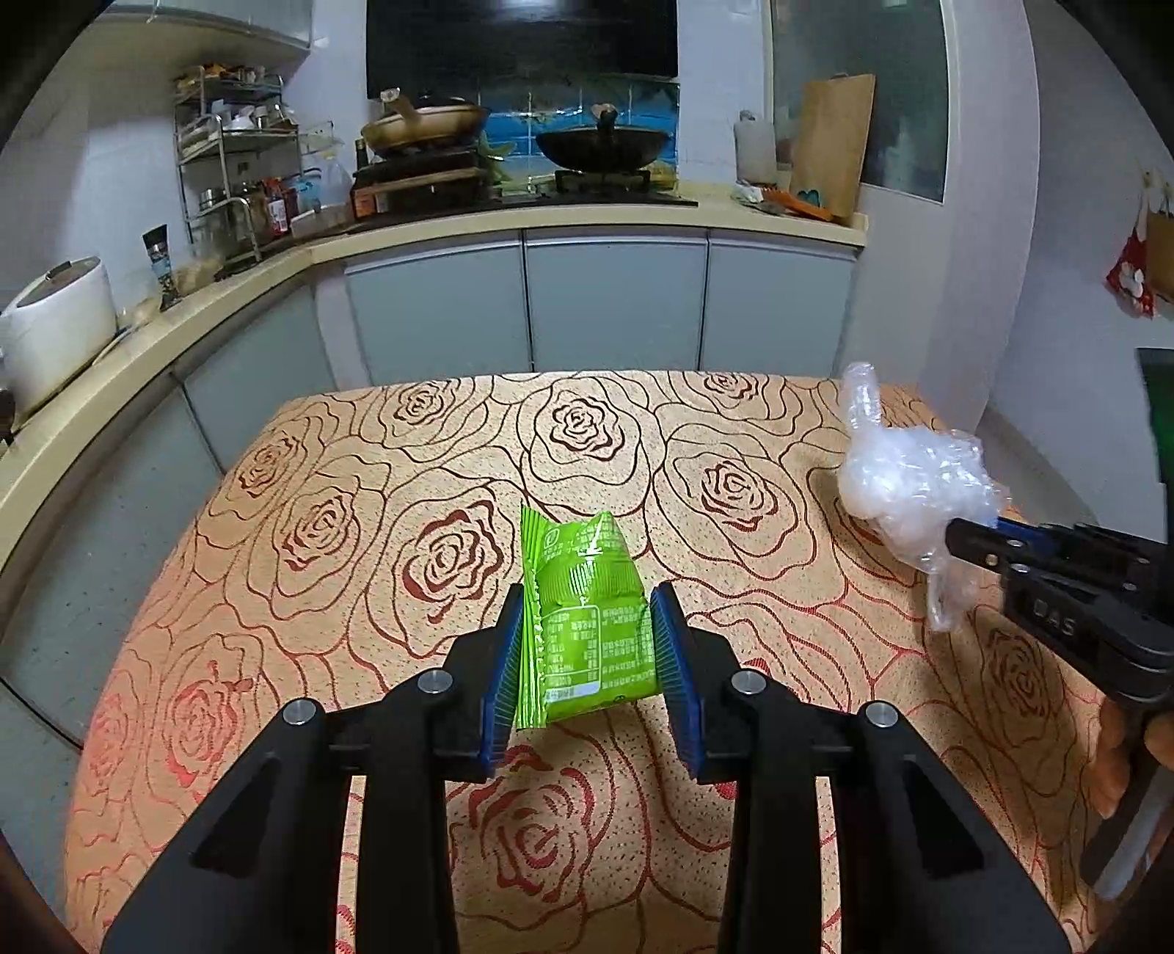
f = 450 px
What's nearer the camera in this picture, the green snack packet @ (588, 654) or the dark wok @ (609, 150)?
A. the dark wok
B. the green snack packet

B. the green snack packet

What is the Euclidean distance between the green snack packet @ (588, 654) and the dark wok @ (609, 150)?
A. 1014 mm
B. 567 mm

A. 1014 mm

Width across the green snack packet @ (588, 654), please.
A. 103 mm
B. 31 mm
C. 190 mm
D. 56 mm

B. 31 mm

